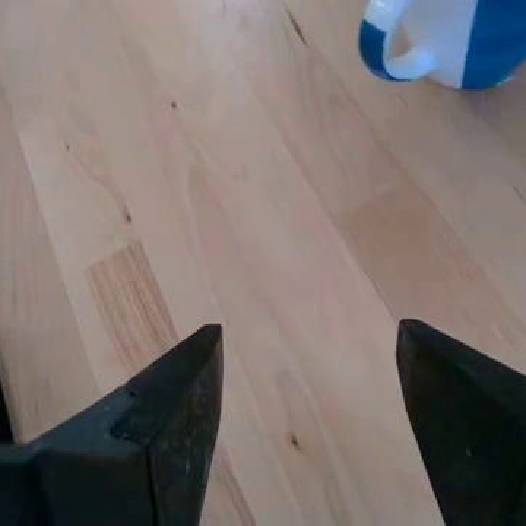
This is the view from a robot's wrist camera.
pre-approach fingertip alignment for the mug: 7.8cm to the right and 7.6cm up
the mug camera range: 20.2cm
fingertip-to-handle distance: 15.8cm
